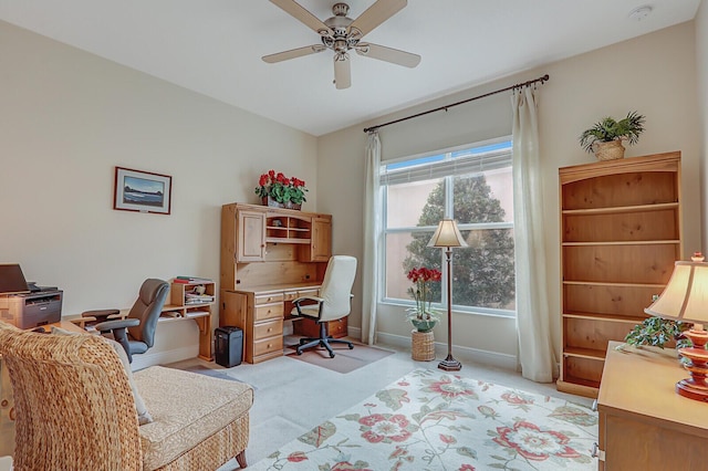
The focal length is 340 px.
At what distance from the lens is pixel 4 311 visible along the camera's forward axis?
6.95ft

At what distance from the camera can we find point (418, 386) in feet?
10.1

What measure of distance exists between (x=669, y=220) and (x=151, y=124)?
4.88 meters

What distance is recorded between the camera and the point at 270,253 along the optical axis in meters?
4.66

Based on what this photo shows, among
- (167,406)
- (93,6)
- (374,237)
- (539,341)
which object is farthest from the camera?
(374,237)

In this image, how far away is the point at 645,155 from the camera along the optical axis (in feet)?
9.07

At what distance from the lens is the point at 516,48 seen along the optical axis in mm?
3057

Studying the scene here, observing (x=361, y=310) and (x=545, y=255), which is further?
(x=361, y=310)

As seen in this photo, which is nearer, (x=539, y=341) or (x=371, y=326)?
(x=539, y=341)

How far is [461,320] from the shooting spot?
387 cm

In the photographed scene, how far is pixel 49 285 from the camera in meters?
2.90

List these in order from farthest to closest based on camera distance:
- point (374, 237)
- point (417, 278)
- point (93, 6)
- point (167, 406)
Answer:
1. point (374, 237)
2. point (417, 278)
3. point (93, 6)
4. point (167, 406)

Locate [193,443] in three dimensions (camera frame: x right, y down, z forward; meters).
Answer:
(-0.75, 0.97, 1.58)

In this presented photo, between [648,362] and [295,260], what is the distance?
4.09 meters

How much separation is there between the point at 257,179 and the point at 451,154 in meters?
2.54

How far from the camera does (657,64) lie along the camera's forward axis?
2834mm

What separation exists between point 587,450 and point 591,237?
1795 millimetres

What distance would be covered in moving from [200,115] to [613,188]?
170 inches

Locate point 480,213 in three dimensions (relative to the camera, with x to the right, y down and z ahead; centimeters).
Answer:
(143, -24, 383)

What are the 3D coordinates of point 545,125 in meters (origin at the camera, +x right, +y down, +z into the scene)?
(1.90, -1.09, 3.35)

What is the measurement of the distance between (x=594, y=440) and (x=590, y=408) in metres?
0.54

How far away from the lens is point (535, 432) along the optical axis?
2277 millimetres
